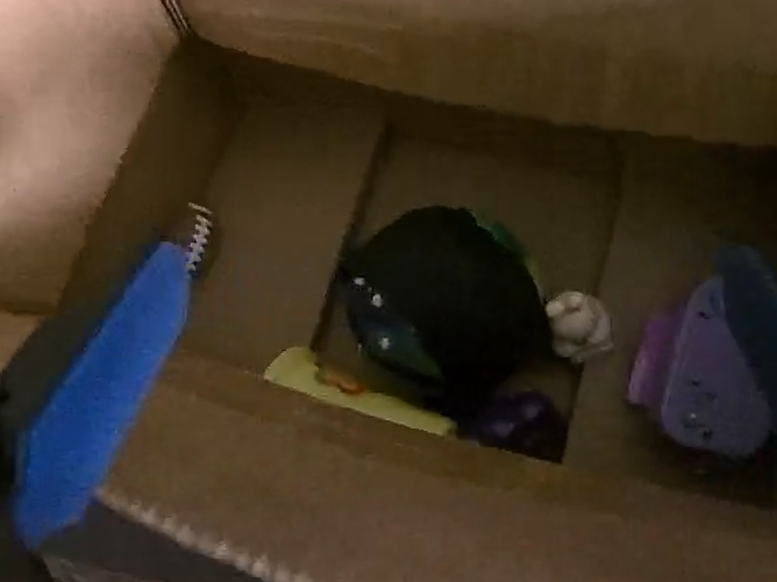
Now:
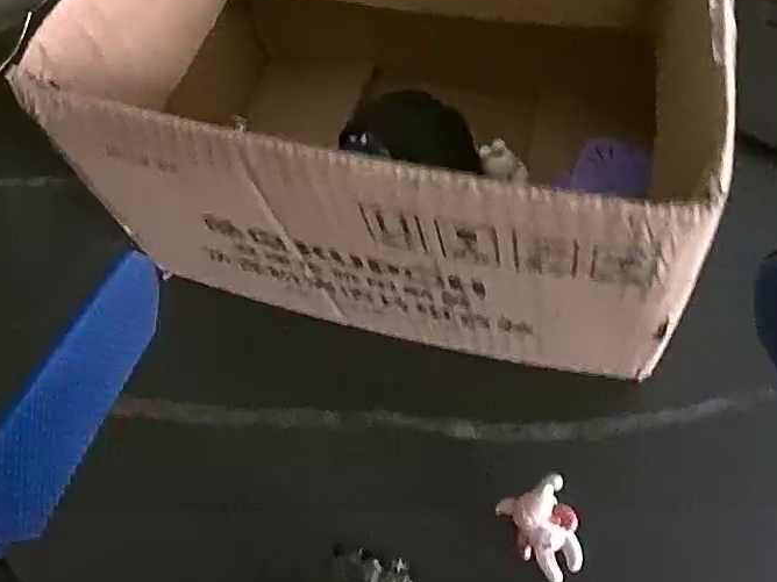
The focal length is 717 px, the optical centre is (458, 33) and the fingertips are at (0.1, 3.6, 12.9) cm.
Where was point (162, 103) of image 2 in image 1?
[79, 237]
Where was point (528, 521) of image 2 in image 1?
out of view
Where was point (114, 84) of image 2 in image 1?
out of view
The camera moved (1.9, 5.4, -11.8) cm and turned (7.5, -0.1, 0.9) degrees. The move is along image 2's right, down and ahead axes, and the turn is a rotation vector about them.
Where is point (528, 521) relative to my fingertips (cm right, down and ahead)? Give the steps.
Match in image 1: out of view, so can't triangulate
Depth ≈ 21.7 cm
Right of the camera ≈ 2.6 cm
Down from the camera ≈ 17.9 cm
From the fingertips = (right, down, depth) - fingertips = (2.6, 17.9, 21.7) - (0.1, 3.6, 12.9) = (2.5, 14.3, 8.8) cm
Is that point where the fingertips would close? no
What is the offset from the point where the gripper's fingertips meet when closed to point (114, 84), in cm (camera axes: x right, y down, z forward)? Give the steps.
Match in image 1: out of view, so can't triangulate
Depth ≈ 26.6 cm
Right of the camera ≈ -13.9 cm
Down from the camera ≈ 2.1 cm
From the fingertips = (right, down, depth) - fingertips = (-13.9, 2.1, 26.6) - (0.1, 3.6, 12.9) = (-14.0, -1.5, 13.7) cm
Is that point where the fingertips would close? no
